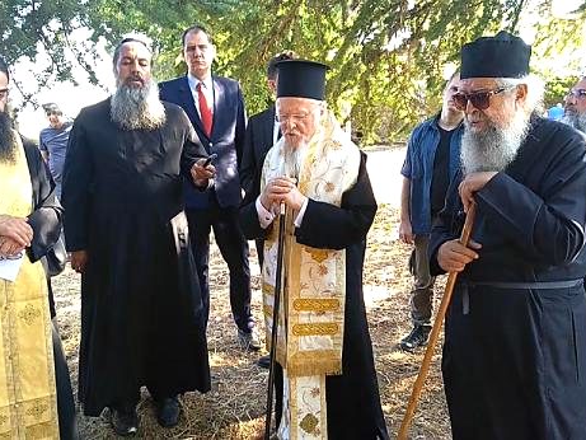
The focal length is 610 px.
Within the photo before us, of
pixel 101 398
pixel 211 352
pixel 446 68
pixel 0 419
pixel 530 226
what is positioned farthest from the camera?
pixel 446 68

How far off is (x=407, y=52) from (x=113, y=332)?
4192mm

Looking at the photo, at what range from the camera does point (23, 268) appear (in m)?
2.97

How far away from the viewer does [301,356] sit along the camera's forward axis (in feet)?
10.0

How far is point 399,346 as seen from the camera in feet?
16.7

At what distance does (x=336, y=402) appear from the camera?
321 centimetres

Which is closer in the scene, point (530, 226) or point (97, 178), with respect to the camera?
point (530, 226)

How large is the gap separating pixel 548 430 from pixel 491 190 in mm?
901

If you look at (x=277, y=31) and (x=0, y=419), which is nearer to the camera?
(x=0, y=419)

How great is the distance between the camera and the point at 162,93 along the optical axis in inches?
180

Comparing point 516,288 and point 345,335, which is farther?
point 345,335

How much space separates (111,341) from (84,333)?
0.71 feet

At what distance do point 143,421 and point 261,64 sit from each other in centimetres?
412

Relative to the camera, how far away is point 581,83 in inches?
141

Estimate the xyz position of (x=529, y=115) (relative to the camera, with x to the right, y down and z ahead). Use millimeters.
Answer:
(915, -406, 2394)

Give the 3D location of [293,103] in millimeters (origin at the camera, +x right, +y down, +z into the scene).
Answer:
(-1, -550, 2892)

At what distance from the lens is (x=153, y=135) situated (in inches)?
142

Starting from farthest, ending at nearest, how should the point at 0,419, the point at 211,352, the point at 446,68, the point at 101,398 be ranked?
the point at 446,68
the point at 211,352
the point at 101,398
the point at 0,419

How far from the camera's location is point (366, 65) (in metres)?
6.19

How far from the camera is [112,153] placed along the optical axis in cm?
349

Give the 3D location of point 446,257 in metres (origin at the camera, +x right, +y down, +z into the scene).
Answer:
(0.59, 0.15, 2.38)

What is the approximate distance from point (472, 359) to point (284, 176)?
1237 mm

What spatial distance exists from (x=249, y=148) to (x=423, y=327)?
218cm
